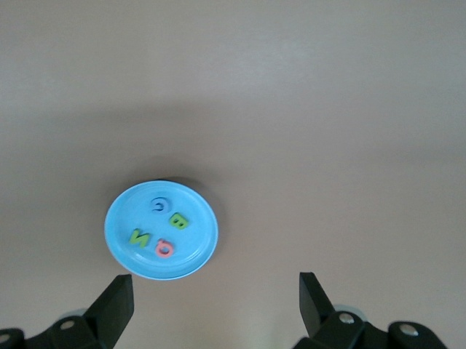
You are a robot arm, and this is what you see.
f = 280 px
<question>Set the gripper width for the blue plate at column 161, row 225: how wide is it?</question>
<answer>0.20 m</answer>
